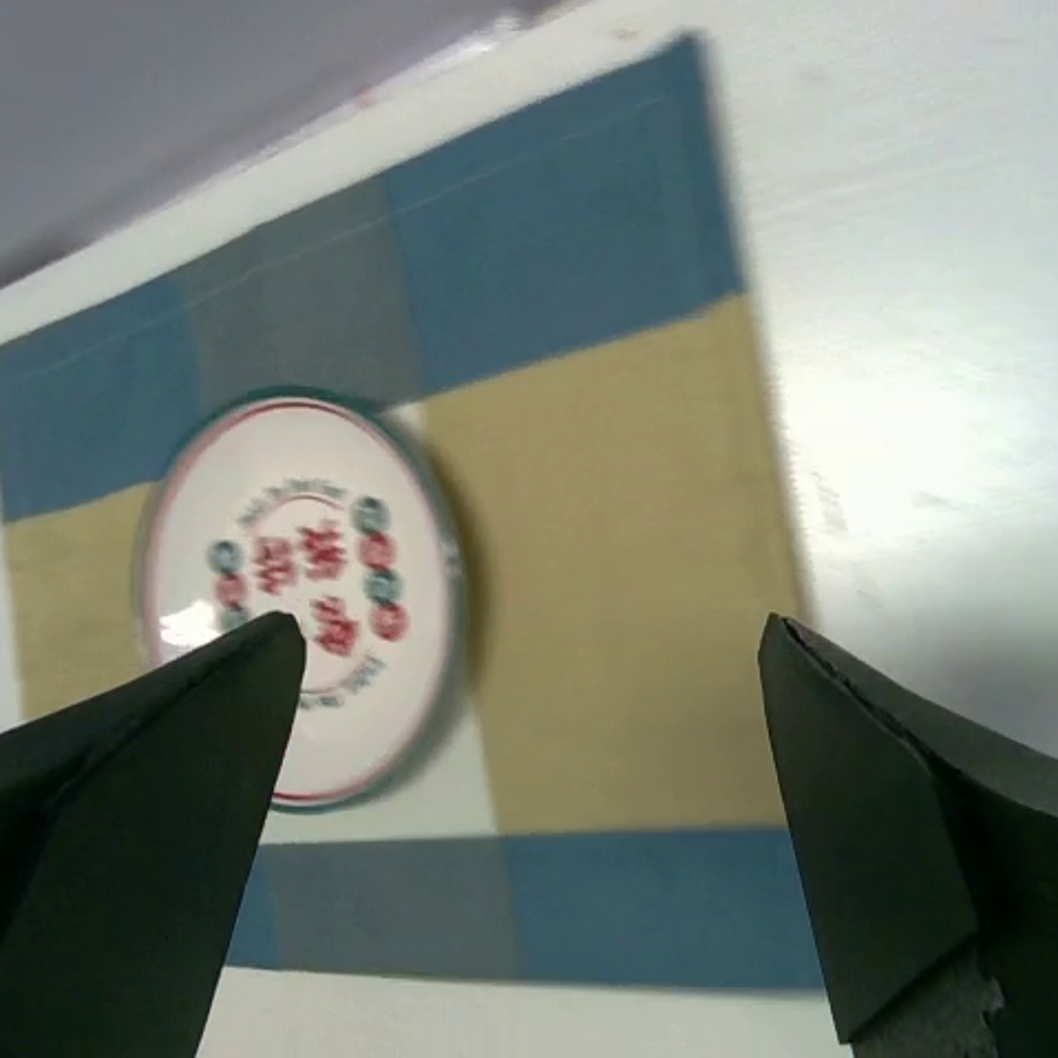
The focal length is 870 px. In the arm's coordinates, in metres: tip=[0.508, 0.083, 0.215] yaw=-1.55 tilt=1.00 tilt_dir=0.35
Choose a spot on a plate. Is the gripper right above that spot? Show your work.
Plate: at (297, 511)
Where the gripper would land: (783, 604)
Gap right in the image ≈ -0.236 m
Gap up in the image ≈ 0.041 m
Image right, in the arm's axes = (cos(yaw), sin(yaw)) = (cos(-1.55), sin(-1.55)) = (0.021, -1.000)
Image up, in the arm's axes = (-sin(yaw), cos(yaw)) = (1.000, 0.021)
Move = gap right * image right + gap up * image up = -0.236 * (0.021, -1.000) + 0.041 * (1.000, 0.021) = (0.036, 0.237) m
Goal = tip + move = (0.508, 0.083) + (0.036, 0.237) = (0.544, 0.320) m
Distance to move = sqrt(0.036^2 + 0.237^2) = 0.240 m
Lined up (within 0.02 m)? 0.240 >= 0.02, so no
